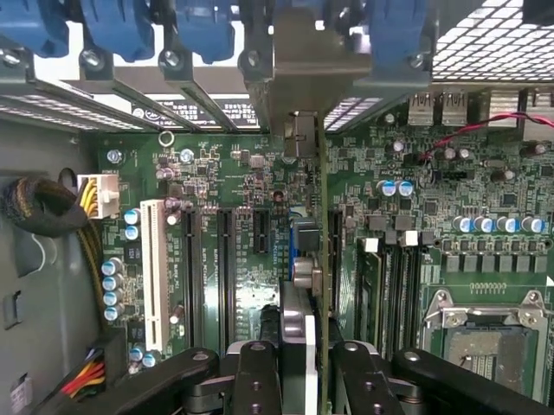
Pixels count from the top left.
Would you say pixel (179, 362) lies more than 21 cm from where the camera is? Answer in JSON.
=> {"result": false}
Find out if pixel (395, 158) is farther than 40 cm from the camera
Answer in JSON.
=> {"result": false}
Say the depth of pixel (246, 258). Measure in cm. Answer in JSON.
=> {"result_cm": 20.1}
Is pixel (95, 248) out past 30 cm from the camera? Answer in JSON.
=> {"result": false}
